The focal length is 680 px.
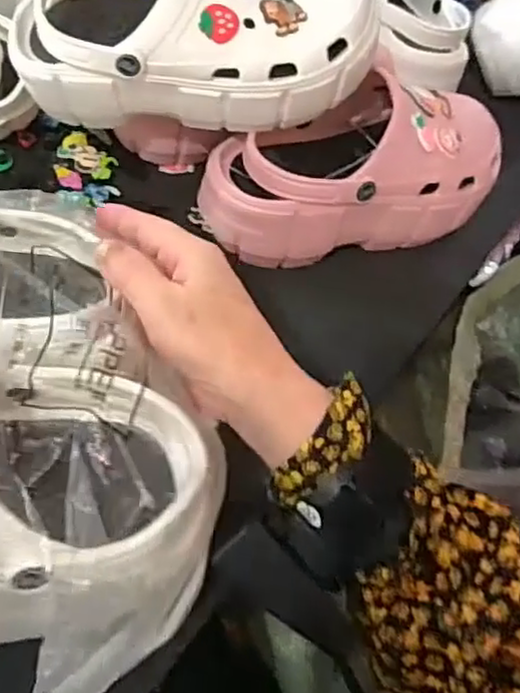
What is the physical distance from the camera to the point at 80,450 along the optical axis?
278mm

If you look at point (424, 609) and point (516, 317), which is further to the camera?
point (516, 317)

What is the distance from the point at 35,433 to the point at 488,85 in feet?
2.057

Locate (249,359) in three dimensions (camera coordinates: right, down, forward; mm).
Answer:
(-8, 4, 332)

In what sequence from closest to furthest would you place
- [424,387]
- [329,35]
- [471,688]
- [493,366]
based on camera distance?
[471,688] < [329,35] < [424,387] < [493,366]

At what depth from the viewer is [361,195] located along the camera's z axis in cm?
49.2

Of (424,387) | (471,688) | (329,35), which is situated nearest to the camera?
(471,688)

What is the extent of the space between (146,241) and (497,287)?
38.5 centimetres

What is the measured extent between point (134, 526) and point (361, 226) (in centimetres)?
30.1

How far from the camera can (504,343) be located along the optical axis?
745 millimetres

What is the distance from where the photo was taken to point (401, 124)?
1.623ft

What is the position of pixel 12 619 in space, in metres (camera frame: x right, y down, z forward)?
(-0.111, 0.118, 0.308)

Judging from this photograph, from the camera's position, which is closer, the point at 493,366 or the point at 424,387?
the point at 424,387

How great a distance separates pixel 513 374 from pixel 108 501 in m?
0.518

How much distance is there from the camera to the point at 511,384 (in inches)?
28.18

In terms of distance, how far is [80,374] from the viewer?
294 millimetres

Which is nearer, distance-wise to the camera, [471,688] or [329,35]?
[471,688]

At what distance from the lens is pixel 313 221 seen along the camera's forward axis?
485 mm

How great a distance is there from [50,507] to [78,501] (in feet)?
0.037

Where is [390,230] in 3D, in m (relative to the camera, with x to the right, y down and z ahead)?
(0.093, -0.091, 0.534)

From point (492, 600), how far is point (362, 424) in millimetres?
80

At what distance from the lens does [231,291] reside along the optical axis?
34.3 cm

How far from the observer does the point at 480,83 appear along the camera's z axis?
0.722 m
